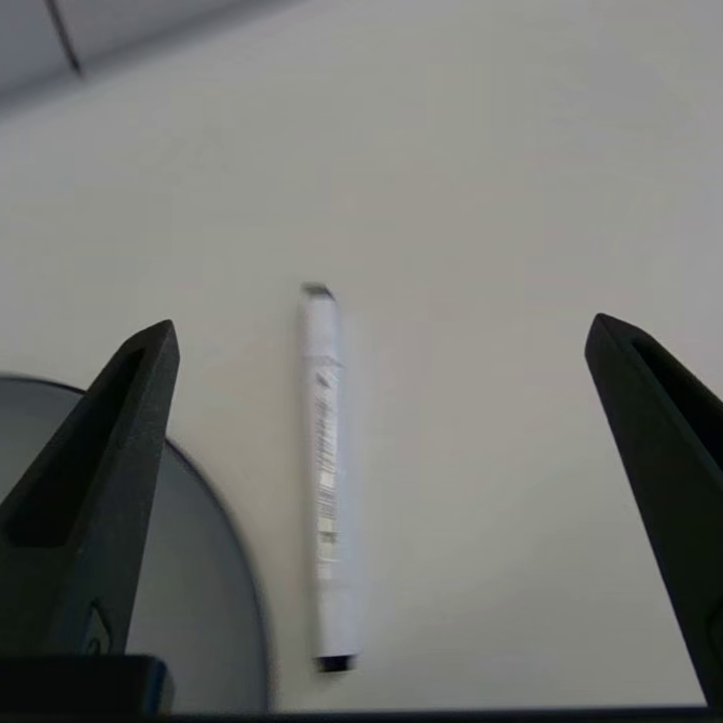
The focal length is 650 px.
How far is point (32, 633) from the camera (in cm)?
6.3
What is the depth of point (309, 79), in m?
0.36
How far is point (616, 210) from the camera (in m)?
0.33
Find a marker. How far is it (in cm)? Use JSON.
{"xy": [333, 570], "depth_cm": 24.5}
